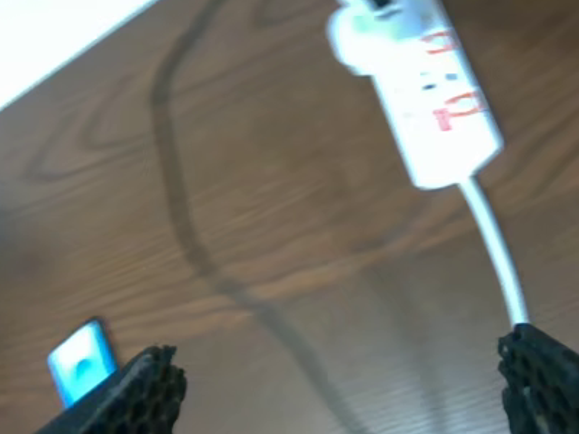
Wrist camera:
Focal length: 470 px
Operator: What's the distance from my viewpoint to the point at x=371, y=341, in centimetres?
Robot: 37.1 cm
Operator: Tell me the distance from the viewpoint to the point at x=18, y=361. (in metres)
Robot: 0.546 m
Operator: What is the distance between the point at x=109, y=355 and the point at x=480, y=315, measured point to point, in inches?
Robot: 14.2 in
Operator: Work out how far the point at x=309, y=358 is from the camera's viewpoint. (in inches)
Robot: 15.5 in
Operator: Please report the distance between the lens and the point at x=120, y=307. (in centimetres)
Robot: 48.8 cm
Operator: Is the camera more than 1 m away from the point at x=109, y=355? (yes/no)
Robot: no
